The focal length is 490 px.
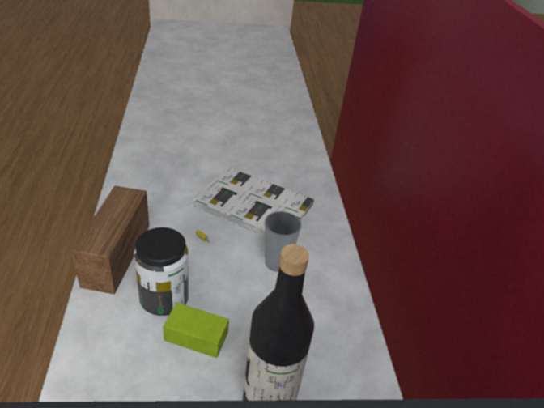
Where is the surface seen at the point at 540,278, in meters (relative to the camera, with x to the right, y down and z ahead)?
(0.466, 0.130, 0.882)

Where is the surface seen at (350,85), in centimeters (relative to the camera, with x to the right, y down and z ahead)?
(32.7, -49.5, 206.7)

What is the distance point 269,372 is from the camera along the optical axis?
0.596 meters

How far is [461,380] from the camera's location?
1.134m

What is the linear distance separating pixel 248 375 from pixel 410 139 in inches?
39.47

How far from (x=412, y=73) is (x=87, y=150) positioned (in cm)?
184.0

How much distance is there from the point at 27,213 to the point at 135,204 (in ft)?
5.202

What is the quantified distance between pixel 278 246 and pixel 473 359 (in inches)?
21.61

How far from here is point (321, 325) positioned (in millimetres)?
825

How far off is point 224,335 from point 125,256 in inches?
9.07

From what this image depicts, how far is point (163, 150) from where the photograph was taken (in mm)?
1180

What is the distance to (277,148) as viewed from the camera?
1233mm

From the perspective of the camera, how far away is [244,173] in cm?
111.2

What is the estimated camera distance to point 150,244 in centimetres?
74.5

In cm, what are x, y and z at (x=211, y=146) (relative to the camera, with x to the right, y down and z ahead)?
(-15.1, -14.4, 121.4)

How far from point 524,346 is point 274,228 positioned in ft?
1.645

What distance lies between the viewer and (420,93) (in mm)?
1387

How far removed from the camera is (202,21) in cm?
188.9
